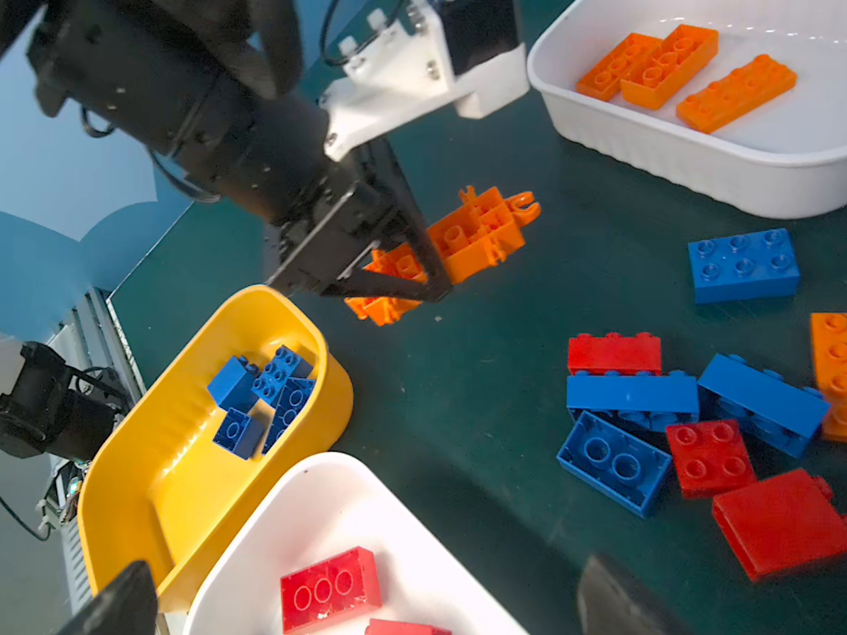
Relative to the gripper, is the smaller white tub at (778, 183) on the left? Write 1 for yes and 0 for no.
0
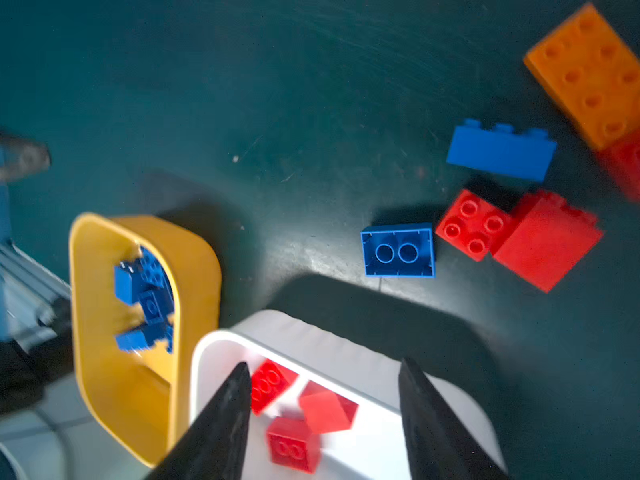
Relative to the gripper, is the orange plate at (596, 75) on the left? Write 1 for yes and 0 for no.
0
